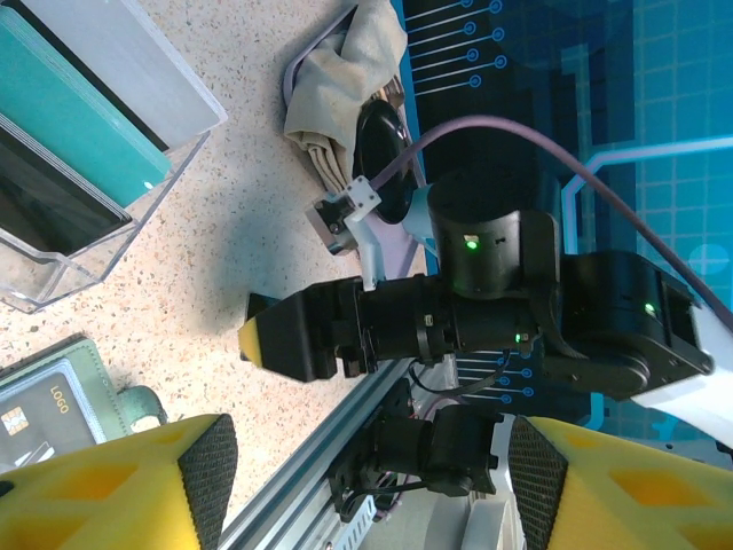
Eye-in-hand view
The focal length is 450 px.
<question>Shifting the gripper to the camera's right: is that moving closer to the logo?
1: yes 2: no</question>
<answer>2</answer>
<question>Suppose a haze effect is added that grows stronger toward the top of the picture; which of the logo or the dark card @ x=45, y=201 looks hazier?
1: the dark card 2: the logo</question>
<answer>1</answer>
<question>Splitting the photo down the middle, which half would be wrong to throw away if the logo is needed, right or left?
1: right 2: left</question>
<answer>2</answer>
<question>Should someone push the dark card @ x=45, y=201 leftward, as the camera sees it, to bring it within the gripper's reach?
1: no 2: yes</question>
<answer>1</answer>
